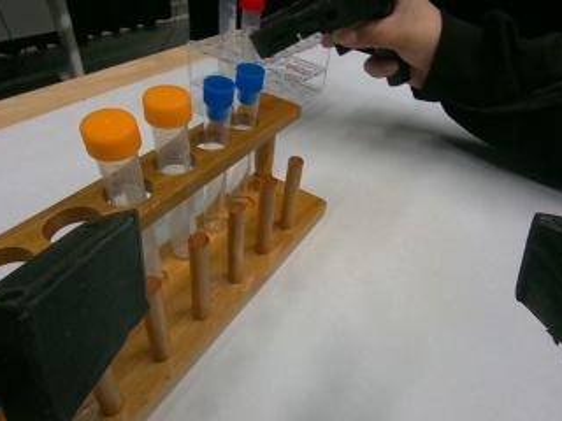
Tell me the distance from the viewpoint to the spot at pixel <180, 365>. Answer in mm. about 193 mm
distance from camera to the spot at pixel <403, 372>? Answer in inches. about 8.4 in
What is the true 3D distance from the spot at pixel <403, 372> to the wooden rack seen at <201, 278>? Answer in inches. about 5.0 in
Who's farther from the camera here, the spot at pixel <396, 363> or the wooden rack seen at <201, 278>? the spot at pixel <396, 363>
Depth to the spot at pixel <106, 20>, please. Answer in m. about 2.220 m
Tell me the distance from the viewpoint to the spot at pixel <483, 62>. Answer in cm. about 33.0 cm
